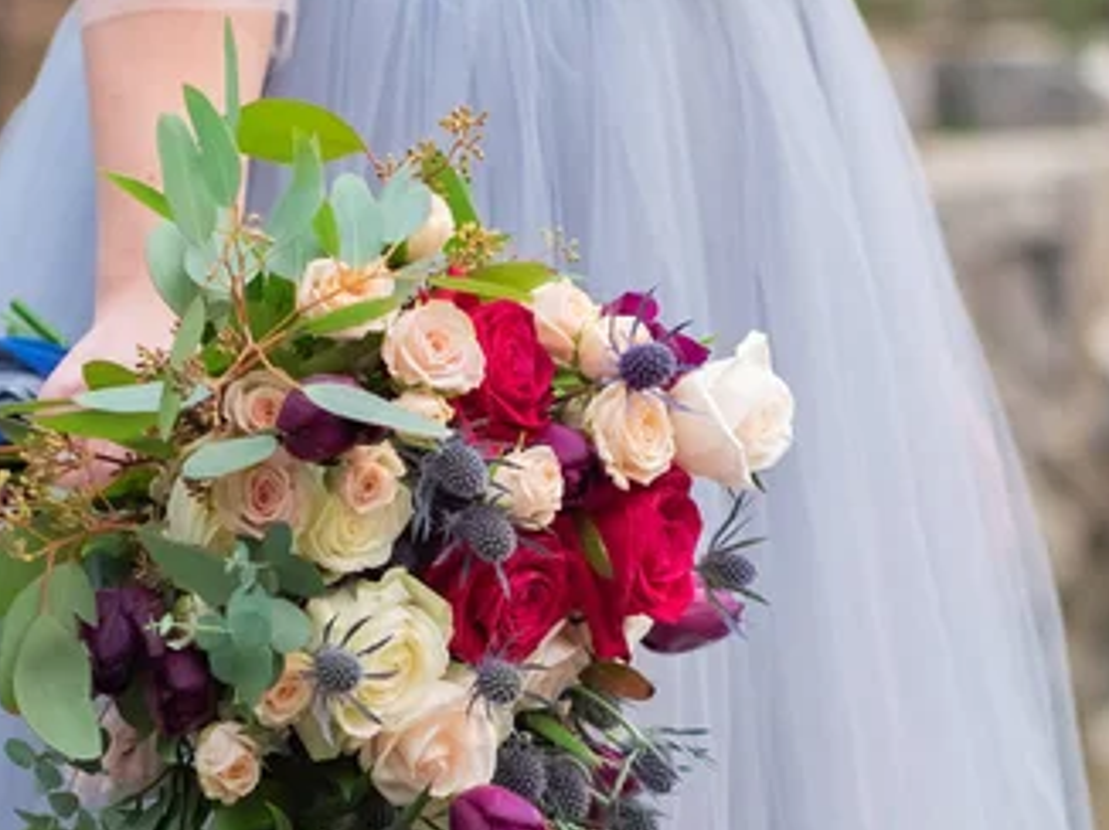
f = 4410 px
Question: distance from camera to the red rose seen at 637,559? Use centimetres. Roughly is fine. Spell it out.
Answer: One hundred sixty-four centimetres.

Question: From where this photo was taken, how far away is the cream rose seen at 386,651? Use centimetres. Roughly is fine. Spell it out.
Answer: One hundred sixty centimetres.

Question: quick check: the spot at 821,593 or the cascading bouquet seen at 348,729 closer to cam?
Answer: The cascading bouquet seen at 348,729.

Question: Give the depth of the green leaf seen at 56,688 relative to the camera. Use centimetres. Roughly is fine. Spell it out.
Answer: One hundred sixty-two centimetres.

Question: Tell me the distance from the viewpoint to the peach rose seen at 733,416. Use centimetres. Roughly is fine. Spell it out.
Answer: One hundred sixty-seven centimetres.

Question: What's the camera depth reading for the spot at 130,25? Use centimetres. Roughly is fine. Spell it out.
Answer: One hundred seventy-nine centimetres.

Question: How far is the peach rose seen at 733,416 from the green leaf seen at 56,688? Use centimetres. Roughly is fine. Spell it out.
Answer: Twenty-eight centimetres.

